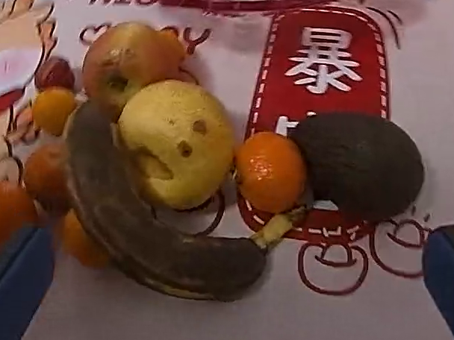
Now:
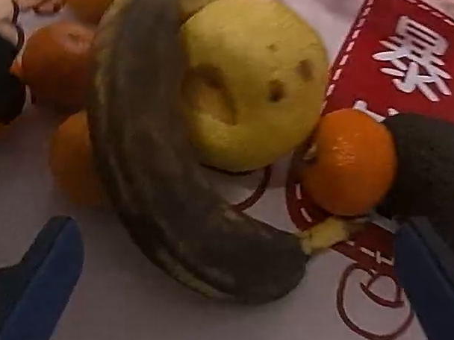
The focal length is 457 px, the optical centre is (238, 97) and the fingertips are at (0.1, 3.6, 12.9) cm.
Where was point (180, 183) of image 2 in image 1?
[142, 230]
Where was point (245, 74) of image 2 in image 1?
[162, 145]
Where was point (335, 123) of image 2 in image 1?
[247, 149]
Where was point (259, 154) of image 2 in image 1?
[195, 193]
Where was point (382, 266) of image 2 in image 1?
[330, 238]
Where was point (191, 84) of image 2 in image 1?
[138, 160]
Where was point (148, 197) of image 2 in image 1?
[123, 245]
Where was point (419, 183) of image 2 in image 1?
[324, 171]
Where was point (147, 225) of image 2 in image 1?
[131, 263]
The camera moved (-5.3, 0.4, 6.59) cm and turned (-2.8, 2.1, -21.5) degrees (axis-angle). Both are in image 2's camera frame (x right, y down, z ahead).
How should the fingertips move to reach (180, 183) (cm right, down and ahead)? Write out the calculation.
In image 1: (142, 230)
Lens distortion: too large to triangulate
Depth: about 14.1 cm
Right of the camera = (x - centre x) * depth / focal length = (180 - 238) * 14.1 / 457 = -1.8 cm
Down from the camera = (y - centre y) * depth / focal length = (183 - 97) * 14.1 / 457 = 2.7 cm
Offset = (right, down, depth) - fingertips = (-1.8, 2.7, 14.1) - (0.1, 3.6, 12.9) = (-1.9, -0.9, 1.2) cm
Would the fingertips close on that exact spot? maybe
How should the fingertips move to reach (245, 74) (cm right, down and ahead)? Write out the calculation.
In image 1: (162, 145)
Lens distortion: small
Without the rotation = (162, 145) rotated by (2.8, -2.1, 21.5) degrees = (137, 89)
Parallax in x = 137 - 245 = -108 px
Pixels from centre = 137 - 238 = -101 px
Depth = (focal length * move right - pixels from centre * move ahead) / parallax = (457 * (-5.3) - (-101) * 6.59) / (-108) = (-2422.1 - (-665.59)) / (-108) = -1756.51 / (-108) = 16.3 cm
Right of the camera = (x - centre x) * depth / focal length = (245 - 238) * 16.3 / 457 = 0.2 cm
Down from the camera = (y - centre y) * depth / focal length = (74 - 97) * 16.3 / 457 = -0.8 cm
Offset = (right, down, depth) - fingertips = (0.2, -0.8, 16.3) - (0.1, 3.6, 12.9) = (0.1, -4.4, 3.4) cm
Would the fingertips close on that exact spot? no
